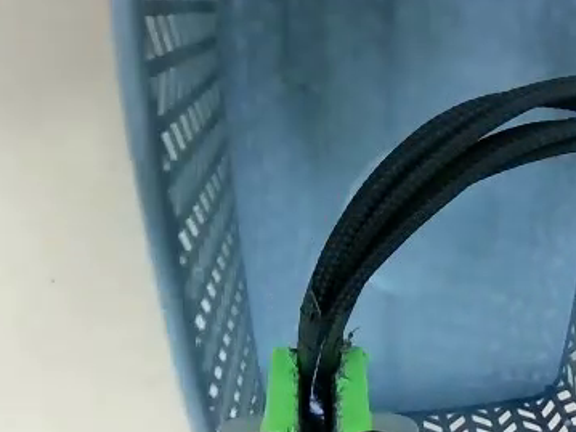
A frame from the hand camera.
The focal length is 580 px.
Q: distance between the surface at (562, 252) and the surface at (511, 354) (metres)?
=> 0.076m
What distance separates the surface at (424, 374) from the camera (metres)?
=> 0.355m
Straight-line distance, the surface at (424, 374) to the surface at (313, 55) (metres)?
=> 0.210m
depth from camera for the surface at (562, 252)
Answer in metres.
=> 0.319m
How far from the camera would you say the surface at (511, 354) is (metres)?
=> 0.349m
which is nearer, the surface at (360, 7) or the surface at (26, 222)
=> The surface at (360, 7)
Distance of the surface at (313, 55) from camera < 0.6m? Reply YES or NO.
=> YES
